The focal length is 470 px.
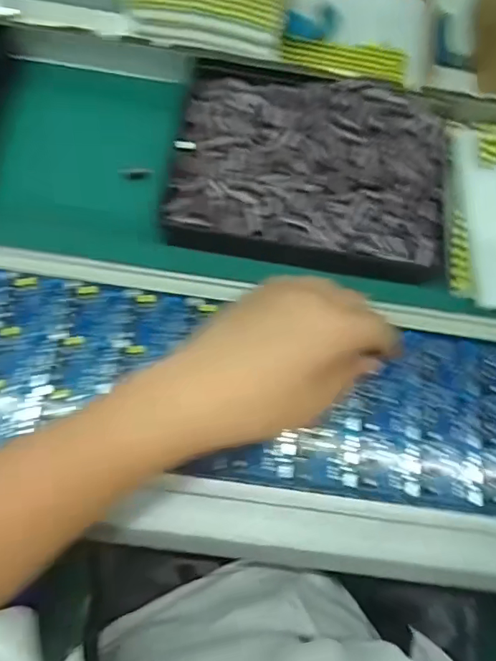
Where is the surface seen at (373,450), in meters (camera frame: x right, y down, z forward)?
(0.096, 0.092, 0.363)

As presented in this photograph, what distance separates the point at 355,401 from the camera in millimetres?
372

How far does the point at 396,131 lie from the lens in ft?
1.332

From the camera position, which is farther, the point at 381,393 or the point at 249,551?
the point at 381,393

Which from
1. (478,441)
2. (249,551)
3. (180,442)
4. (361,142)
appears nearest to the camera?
(180,442)

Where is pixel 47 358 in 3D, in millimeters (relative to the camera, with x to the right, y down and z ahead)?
(-155, 21, 364)

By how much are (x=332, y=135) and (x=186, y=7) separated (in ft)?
0.928

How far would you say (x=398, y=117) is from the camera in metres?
0.408

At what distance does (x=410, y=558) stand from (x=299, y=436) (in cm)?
11.5

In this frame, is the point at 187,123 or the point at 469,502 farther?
the point at 187,123

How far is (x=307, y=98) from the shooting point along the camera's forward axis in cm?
40.4

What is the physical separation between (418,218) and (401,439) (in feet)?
0.584

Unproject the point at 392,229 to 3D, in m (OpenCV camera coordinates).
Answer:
(0.118, -0.083, 0.386)

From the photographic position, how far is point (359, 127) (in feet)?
1.340

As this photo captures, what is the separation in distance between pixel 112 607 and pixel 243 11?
642mm

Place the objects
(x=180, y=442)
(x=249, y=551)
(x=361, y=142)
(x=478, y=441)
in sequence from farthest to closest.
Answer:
(x=361, y=142) > (x=478, y=441) > (x=249, y=551) > (x=180, y=442)

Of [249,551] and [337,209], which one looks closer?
[249,551]

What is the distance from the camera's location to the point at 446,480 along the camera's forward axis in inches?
14.17

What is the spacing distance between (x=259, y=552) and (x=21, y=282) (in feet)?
0.897

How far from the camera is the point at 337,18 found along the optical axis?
606 mm

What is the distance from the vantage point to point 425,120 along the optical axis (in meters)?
0.406

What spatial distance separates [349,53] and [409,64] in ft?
0.265

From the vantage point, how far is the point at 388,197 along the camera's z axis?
0.395 metres
